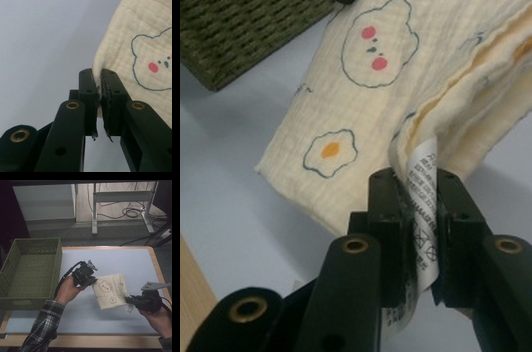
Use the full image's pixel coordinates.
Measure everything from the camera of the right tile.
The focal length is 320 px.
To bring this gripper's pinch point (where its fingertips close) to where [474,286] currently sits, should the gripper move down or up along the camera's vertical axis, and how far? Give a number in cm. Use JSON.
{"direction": "down", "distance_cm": 1.9}

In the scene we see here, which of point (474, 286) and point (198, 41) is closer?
point (474, 286)

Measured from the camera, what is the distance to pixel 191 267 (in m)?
0.257

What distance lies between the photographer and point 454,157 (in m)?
0.122

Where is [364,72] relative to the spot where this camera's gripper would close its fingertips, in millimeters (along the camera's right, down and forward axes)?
(-14, -60, 53)

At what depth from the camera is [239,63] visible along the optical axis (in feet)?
1.195

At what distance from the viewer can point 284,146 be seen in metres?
0.172

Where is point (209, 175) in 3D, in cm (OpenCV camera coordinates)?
(-13.0, -0.1, 29.7)

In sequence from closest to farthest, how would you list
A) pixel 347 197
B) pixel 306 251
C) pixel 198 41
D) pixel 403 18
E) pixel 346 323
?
pixel 346 323 → pixel 347 197 → pixel 403 18 → pixel 306 251 → pixel 198 41

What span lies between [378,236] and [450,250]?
0.017m

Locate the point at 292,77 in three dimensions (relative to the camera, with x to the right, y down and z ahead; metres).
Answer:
(-0.068, -0.106, 0.349)

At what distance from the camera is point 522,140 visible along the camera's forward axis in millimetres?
227

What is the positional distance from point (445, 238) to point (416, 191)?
0.053ft

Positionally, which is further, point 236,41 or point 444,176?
point 236,41

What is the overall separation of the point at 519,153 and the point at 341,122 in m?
0.142

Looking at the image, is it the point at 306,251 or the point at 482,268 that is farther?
the point at 306,251

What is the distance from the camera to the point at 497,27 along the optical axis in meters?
0.096

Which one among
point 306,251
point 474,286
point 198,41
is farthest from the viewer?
point 198,41

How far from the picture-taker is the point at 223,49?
0.345 m

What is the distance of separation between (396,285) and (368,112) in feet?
0.302

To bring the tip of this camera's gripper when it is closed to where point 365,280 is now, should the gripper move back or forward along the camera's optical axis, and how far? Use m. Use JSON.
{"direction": "back", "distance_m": 0.052}

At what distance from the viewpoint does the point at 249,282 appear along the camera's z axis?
0.225 m

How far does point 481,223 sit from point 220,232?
0.230 metres

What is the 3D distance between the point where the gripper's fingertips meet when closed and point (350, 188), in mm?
29

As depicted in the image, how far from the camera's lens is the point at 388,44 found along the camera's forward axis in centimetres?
16.3

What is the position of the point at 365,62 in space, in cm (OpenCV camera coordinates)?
(0.5, -5.9, 16.6)
